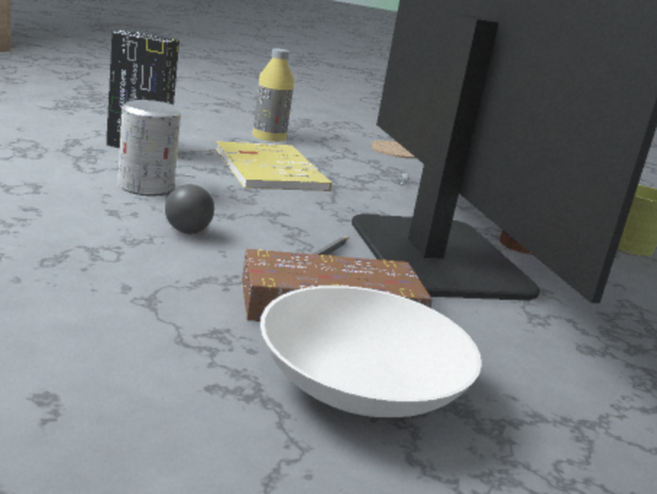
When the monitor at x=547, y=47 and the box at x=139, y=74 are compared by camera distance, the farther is the box.
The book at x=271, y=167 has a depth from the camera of 108.4 cm.
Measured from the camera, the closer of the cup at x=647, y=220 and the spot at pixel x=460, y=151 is the spot at pixel x=460, y=151.
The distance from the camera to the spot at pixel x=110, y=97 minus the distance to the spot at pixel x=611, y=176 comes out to 48.7 cm.
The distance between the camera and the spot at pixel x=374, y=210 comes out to 101.3 cm.
